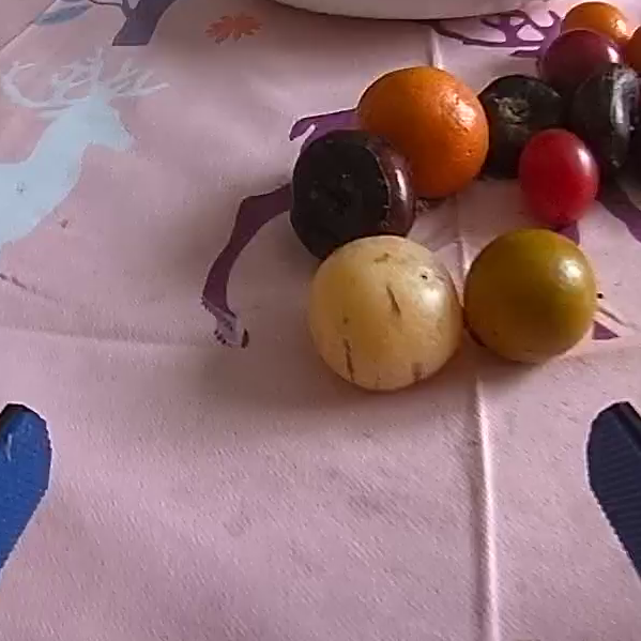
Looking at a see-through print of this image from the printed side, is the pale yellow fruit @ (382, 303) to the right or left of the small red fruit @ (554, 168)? left
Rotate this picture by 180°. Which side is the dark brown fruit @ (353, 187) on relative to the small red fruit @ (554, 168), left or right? right
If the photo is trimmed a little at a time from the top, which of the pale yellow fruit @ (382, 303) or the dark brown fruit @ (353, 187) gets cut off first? the dark brown fruit
